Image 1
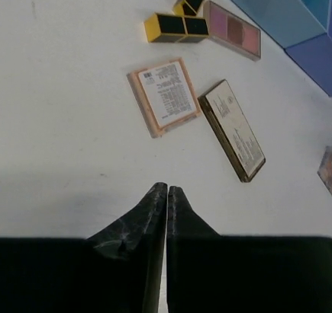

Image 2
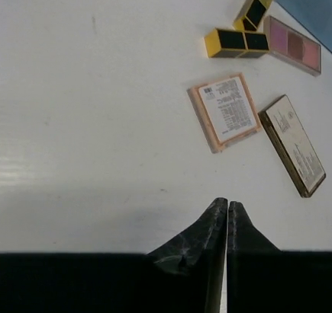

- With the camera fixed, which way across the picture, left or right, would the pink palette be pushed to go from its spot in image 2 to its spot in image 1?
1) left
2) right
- 1) left
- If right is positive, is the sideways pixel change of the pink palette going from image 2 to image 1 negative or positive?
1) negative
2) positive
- 1) negative
